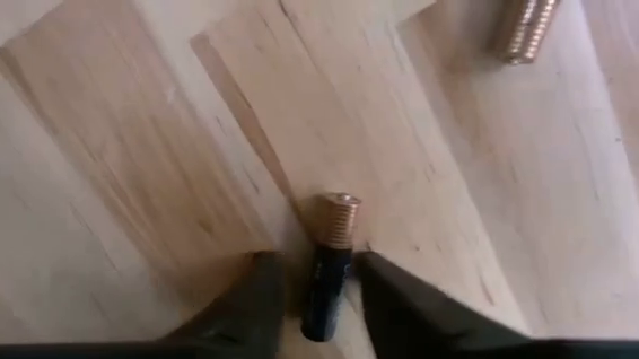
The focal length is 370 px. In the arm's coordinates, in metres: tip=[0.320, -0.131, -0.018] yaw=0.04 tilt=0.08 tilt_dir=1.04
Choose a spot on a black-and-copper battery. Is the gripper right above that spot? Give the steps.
Black-and-copper battery: at (333, 253)
Where the gripper would land: (325, 267)
Offset right in the picture ~ 0.000 m
Offset up in the picture ~ 0.010 m
Picture right, in the arm's axes = (cos(yaw), sin(yaw)) = (cos(0.04), sin(0.04)) = (0.999, 0.040)
Picture up, in the arm's axes = (-sin(yaw), cos(yaw)) = (-0.040, 0.999)
Move = offset right * picture right + offset up * picture up = 0.000 * (0.999, 0.040) + 0.010 * (-0.040, 0.999) = (0.000, 0.010) m
New position = tip + move = (0.320, -0.131) + (0.000, 0.010) = (0.320, -0.121) m
Length of the move = sqrt(0.000**2 + 0.010**2) = 0.010 m
Lined up (within 0.02 m)? 0.010 < 0.02, so yes
